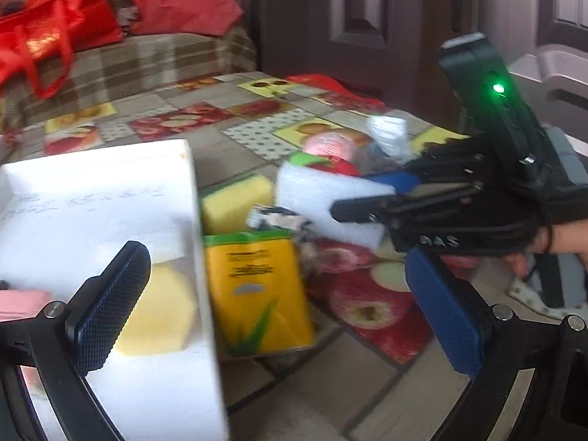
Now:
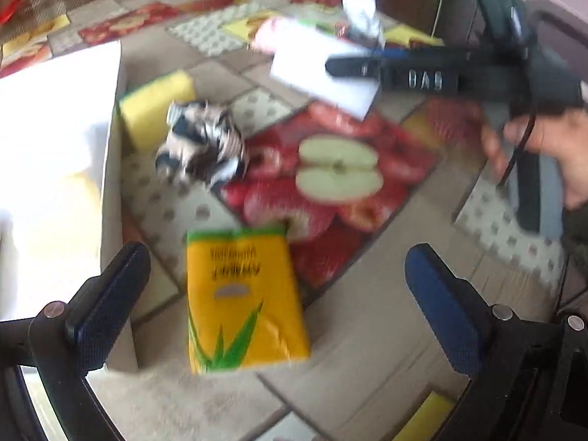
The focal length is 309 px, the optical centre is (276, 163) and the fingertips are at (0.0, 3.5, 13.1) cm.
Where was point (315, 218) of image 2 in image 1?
[394, 306]
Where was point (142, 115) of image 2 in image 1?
[224, 215]
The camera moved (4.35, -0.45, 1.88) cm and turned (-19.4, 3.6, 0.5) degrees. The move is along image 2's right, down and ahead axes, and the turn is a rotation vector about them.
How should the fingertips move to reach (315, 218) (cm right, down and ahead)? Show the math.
Same point in image 1: (394, 306)
Lens distortion: too large to triangulate
Estimated depth ≈ 19.0 cm
Right of the camera = (x − centre x) × depth / focal length = (315 − 276) × 19.0 / 309 = 2.4 cm
Down from the camera = (y − centre y) × depth / focal length = (218 − 163) × 19.0 / 309 = 3.4 cm
Offset = (right, down, depth) − fingertips = (2.4, 3.4, 19.0) − (0.0, 3.5, 13.1) = (2.4, -0.1, 5.9) cm
If I closed now, would that point be between the fingertips? no
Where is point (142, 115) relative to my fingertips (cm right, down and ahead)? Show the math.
Same point in image 1: (224, 215)
Lens distortion: too large to triangulate
Estimated depth ≈ 20.4 cm
Right of the camera ≈ -9.6 cm
Down from the camera ≈ -3.4 cm
Offset = (right, down, depth) − fingertips = (-9.6, -3.4, 20.4) − (0.0, 3.5, 13.1) = (-9.6, -6.9, 7.3) cm
If I closed now, would that point be between the fingertips? no
